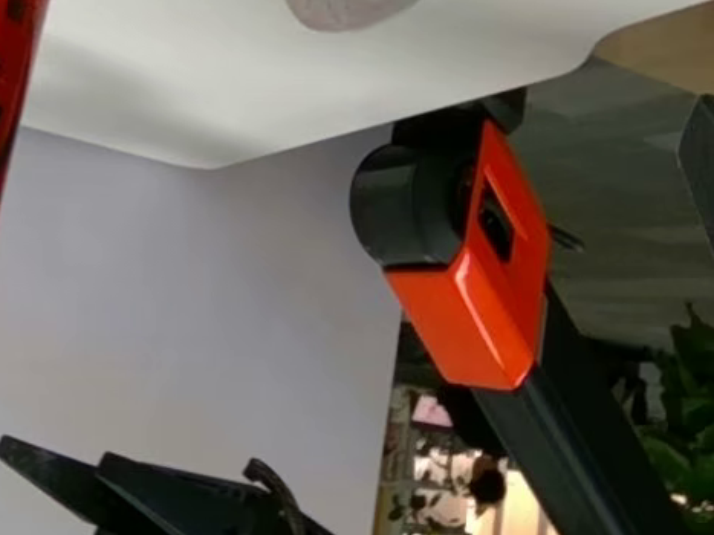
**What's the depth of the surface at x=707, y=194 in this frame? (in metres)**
0.119 metres, roughly.

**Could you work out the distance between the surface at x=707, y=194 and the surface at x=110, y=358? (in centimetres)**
I'd say 67.6 centimetres.

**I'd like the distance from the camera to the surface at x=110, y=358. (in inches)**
Looks like 29.6 inches.

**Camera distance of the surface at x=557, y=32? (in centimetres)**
Roughly 38.6 centimetres.

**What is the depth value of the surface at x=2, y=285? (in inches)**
Somewhere near 27.7 inches.

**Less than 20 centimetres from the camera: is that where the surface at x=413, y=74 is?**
no

